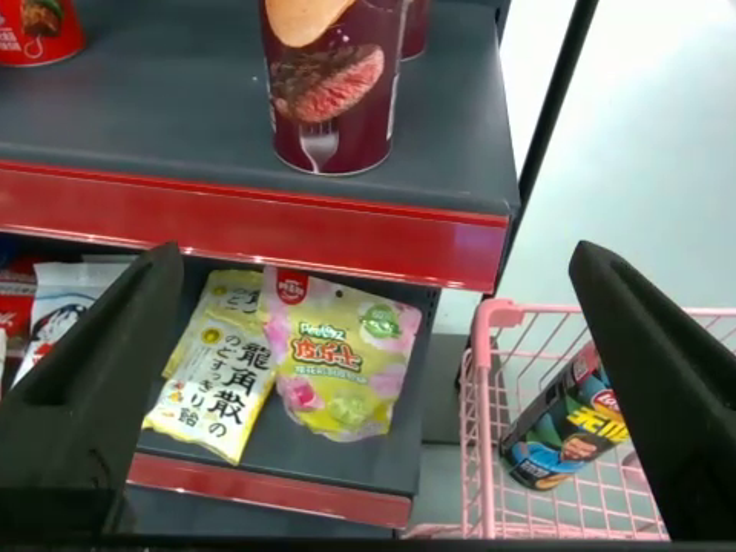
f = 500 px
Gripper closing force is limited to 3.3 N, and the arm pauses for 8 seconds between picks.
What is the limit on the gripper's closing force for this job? The closing force is limited to 3.3 N.
Say which is more distant from the camera: the surface at column 448, row 57 or the dark tube at column 565, row 437. Of the pair the surface at column 448, row 57 and the dark tube at column 565, row 437, the one farther out is the dark tube at column 565, row 437.
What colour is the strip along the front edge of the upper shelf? The strip is red.
What is the distance between the surface at column 25, row 83 and the dark tube at column 565, row 437, measured point to point (meters)? As the crow flies, the surface at column 25, row 83 to the dark tube at column 565, row 437 is 0.480 m.
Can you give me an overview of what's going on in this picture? A gripper with two dark fingers is facing store-style shelves stocked with packaged snacks and canisters. The lower shelf holds several bags, including yellow and white ones with Japanese writing, while a dark red canister with a picture of meat stands on the shelf above. To the right, a wire basket holds a colourful canister.
